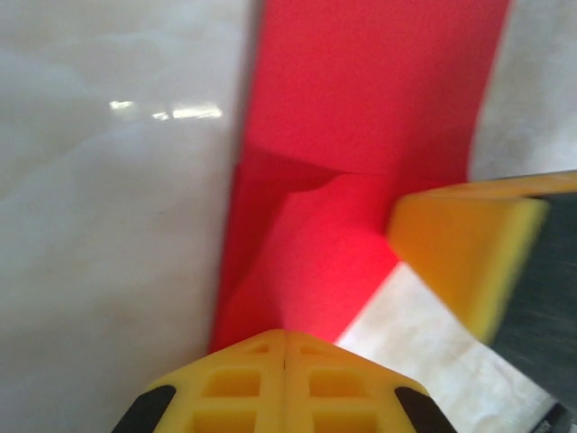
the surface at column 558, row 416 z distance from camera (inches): 12.8
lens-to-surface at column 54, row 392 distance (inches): 2.8
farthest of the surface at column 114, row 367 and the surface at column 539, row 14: surface at column 539, row 14
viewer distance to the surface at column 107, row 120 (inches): 2.4
